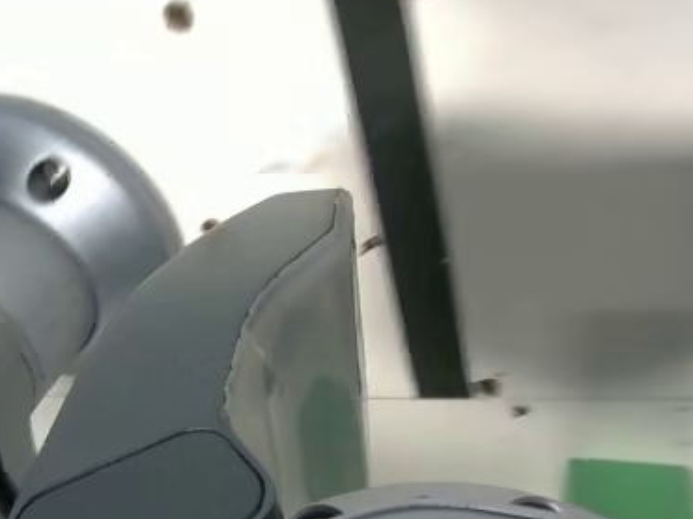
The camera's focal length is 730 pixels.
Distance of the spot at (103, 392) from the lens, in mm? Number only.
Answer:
81
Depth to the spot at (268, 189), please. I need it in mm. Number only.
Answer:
217
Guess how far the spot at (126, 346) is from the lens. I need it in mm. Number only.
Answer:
87
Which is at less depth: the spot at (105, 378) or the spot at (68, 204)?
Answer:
spot at (105, 378)
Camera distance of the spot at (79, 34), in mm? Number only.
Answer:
201
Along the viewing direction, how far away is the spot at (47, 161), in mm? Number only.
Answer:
211
